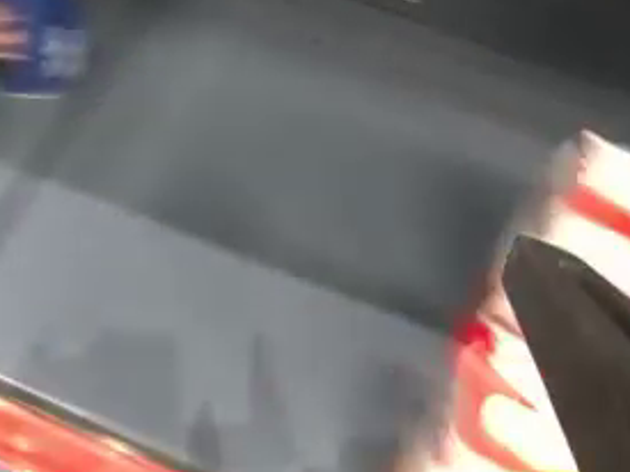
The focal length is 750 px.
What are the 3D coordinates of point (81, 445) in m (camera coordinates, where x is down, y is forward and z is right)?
(0.104, 0.357, -0.116)

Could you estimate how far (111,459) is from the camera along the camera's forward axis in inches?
14.03

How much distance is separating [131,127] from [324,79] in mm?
135

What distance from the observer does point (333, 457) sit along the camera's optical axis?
38.3 cm

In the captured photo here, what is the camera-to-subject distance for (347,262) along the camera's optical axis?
0.46 m

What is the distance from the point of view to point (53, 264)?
0.41 meters

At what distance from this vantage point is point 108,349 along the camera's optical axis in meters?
0.39

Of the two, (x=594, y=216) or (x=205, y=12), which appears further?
(x=205, y=12)

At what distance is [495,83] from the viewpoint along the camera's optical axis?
495 mm

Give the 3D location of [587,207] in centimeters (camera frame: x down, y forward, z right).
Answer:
(-1.1, 32.5, 10.5)

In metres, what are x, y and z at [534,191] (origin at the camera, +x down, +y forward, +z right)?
(-0.027, 0.515, 0.135)

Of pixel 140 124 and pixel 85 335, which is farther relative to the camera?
pixel 140 124

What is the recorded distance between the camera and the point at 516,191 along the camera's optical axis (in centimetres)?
51.7

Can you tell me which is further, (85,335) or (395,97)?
(395,97)

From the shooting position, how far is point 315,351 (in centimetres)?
41.6

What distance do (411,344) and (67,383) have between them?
18.9 centimetres

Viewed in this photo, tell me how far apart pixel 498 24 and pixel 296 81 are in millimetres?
131

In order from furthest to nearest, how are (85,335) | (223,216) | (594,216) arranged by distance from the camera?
(223,216), (85,335), (594,216)

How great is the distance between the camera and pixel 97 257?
0.42 metres

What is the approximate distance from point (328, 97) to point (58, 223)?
0.673 feet

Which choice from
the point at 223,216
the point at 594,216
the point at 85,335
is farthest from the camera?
the point at 223,216

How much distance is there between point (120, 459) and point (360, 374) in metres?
0.14

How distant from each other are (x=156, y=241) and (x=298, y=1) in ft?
0.59
